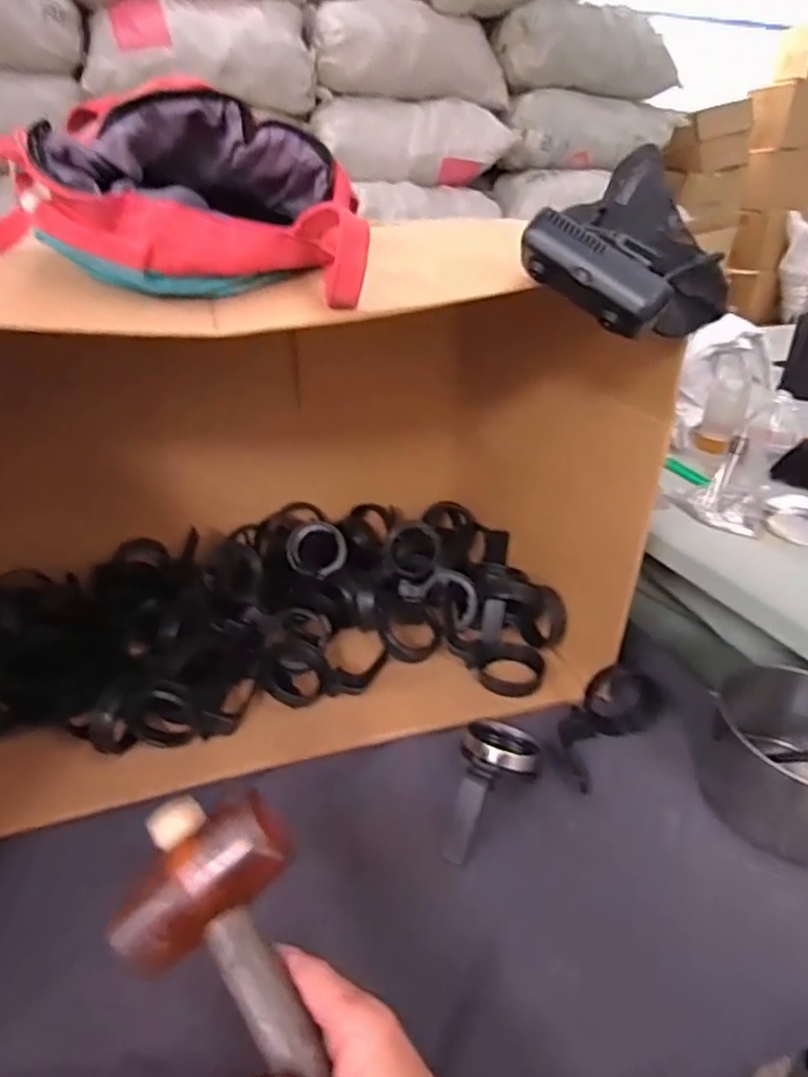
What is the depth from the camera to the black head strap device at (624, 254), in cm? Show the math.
Edges: (622, 160), (714, 322)
Real span parallel to the image plane ≈ 13.3 cm
Apparent span = sqrt((714 - 622)^2 + (322 - 160)^2) = 186 px
Focal length ≈ 640 px
Depth = focal length * real span / apparent span = 640 * 13.3 / 186 = 45.8 cm
